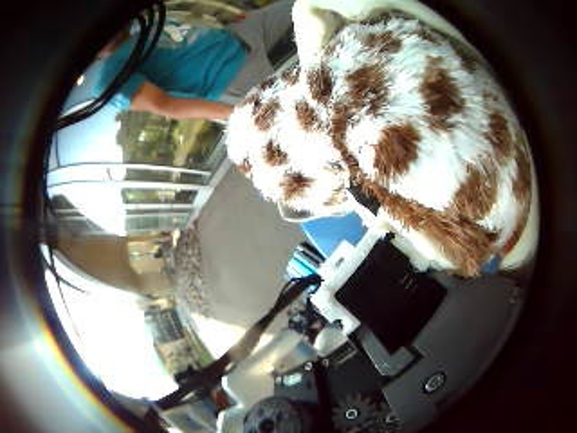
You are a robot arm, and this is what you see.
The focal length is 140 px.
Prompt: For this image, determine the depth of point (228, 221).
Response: 7.9 feet or so.

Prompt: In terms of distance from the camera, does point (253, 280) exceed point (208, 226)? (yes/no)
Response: No.

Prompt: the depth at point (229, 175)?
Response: It's about 7.7 feet away.

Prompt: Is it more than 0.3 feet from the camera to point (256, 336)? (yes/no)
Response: Yes.

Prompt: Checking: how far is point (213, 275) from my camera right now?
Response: Roughly 9.9 feet from the viewpoint.

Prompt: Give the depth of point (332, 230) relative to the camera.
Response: Maybe 1.3 feet.

